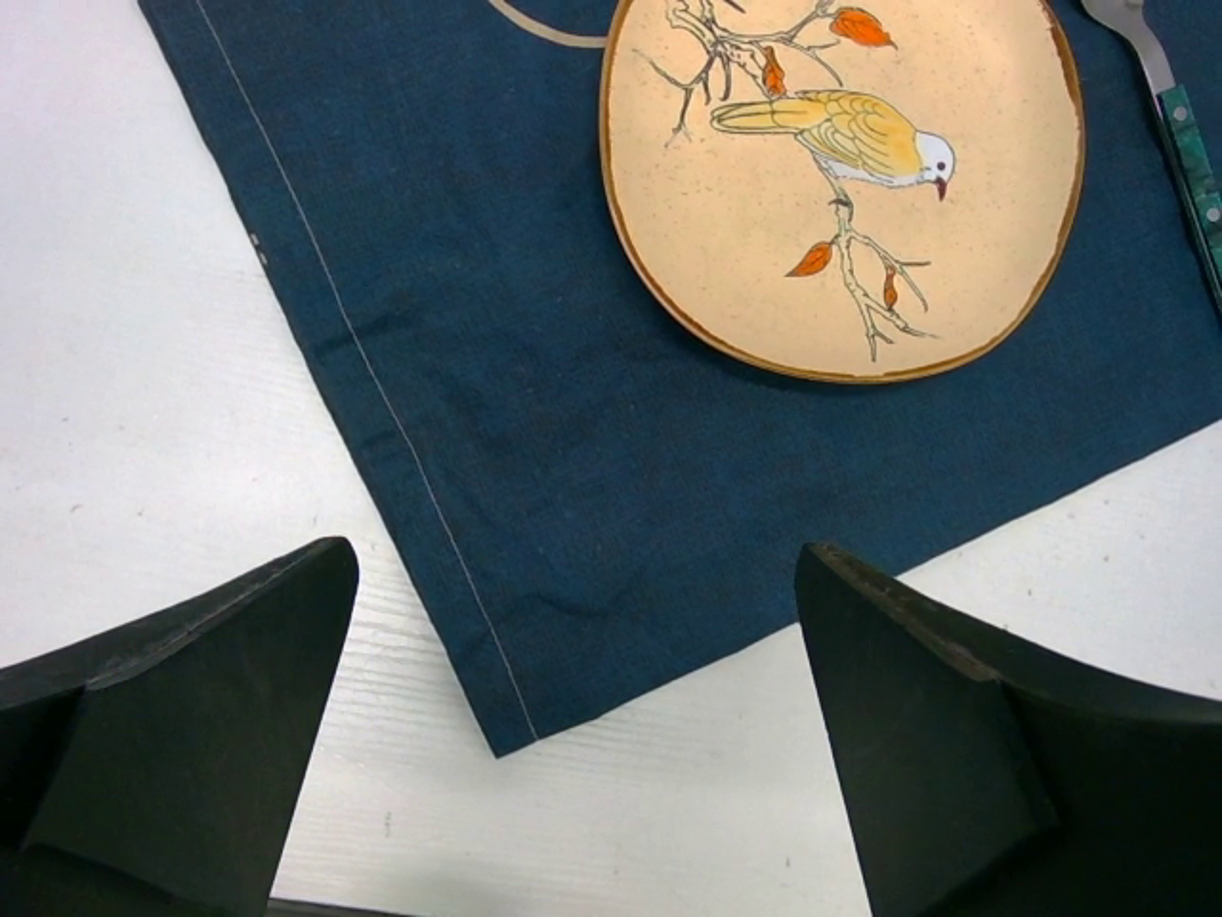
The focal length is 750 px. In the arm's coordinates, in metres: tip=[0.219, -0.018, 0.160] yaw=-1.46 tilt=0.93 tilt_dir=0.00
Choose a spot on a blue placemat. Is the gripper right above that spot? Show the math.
Blue placemat: pixel (600, 491)
Going straight down, the gripper lands at: (539, 528)
Offset right in the picture ≈ 0.025 m
Offset up in the picture ≈ 0.014 m
Picture right, in the arm's axes = (cos(yaw), sin(yaw)) = (cos(-1.46), sin(-1.46)) = (0.111, -0.994)
Picture up, in the arm's axes = (-sin(yaw), cos(yaw)) = (0.994, 0.111)
Move = offset right × picture right + offset up × picture up = 0.025 × (0.111, -0.994) + 0.014 × (0.994, 0.111) = (0.017, -0.023) m
New position = tip + move = (0.219, -0.018) + (0.017, -0.023) = (0.236, -0.041) m
Length of the move = √(0.017² + (-0.023)²) = 0.029 m
Lined up (within 0.02 m)? 0.029 ≥ 0.02, so no
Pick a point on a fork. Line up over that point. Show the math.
Fork: pixel (1156, 67)
Going straight down, the gripper lands at: (539, 528)
Offset right in the picture ≈ 0.266 m
Offset up in the picture ≈ 0.199 m
Picture right, in the arm's axes = (cos(yaw), sin(yaw)) = (cos(-1.46), sin(-1.46)) = (0.111, -0.994)
Picture up, in the arm's axes = (-sin(yaw), cos(yaw)) = (0.994, 0.111)
Move = offset right × picture right + offset up × picture up = 0.266 × (0.111, -0.994) + 0.199 × (0.994, 0.111) = (0.227, -0.242) m
New position = tip + move = (0.219, -0.018) + (0.227, -0.242) = (0.446, -0.260) m
Length of the move = √(0.227² + (-0.242)²) = 0.332 m
Lined up to begin with (within 0.02 m)? 0.332 ≥ 0.02, so no
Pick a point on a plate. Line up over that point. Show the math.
Plate: pixel (846, 182)
Going straight down, the gripper lands at: (539, 528)
Offset right in the picture ≈ 0.124 m
Offset up in the picture ≈ 0.140 m
Picture right, in the arm's axes = (cos(yaw), sin(yaw)) = (cos(-1.46), sin(-1.46)) = (0.111, -0.994)
Picture up, in the arm's axes = (-sin(yaw), cos(yaw)) = (0.994, 0.111)
Move = offset right × picture right + offset up × picture up = 0.124 × (0.111, -0.994) + 0.140 × (0.994, 0.111) = (0.153, -0.108) m
New position = tip + move = (0.219, -0.018) + (0.153, -0.108) = (0.372, -0.126) m
Length of the move = √(0.153² + (-0.108)²) = 0.187 m
Lined up to begin with (within 0.02 m)? 0.187 ≥ 0.02, so no
